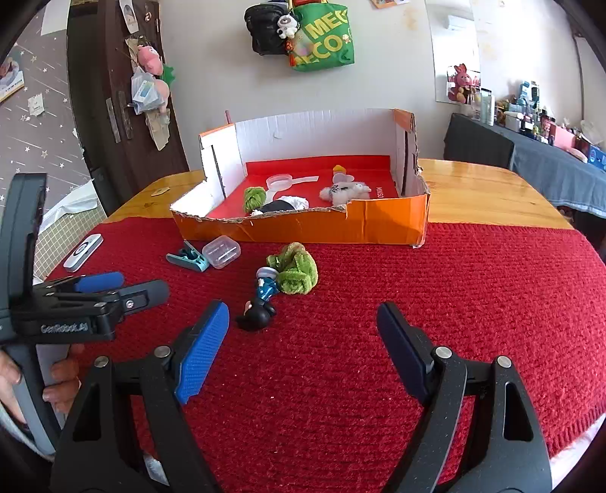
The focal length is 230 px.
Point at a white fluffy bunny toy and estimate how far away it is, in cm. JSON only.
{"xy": [341, 192], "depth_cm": 27.9}
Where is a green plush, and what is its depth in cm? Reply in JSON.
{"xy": [295, 264], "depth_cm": 17.6}
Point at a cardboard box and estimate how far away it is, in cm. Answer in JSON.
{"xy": [373, 144], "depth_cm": 34.0}
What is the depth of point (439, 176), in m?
0.350
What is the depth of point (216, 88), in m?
1.201
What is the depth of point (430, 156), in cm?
115.8
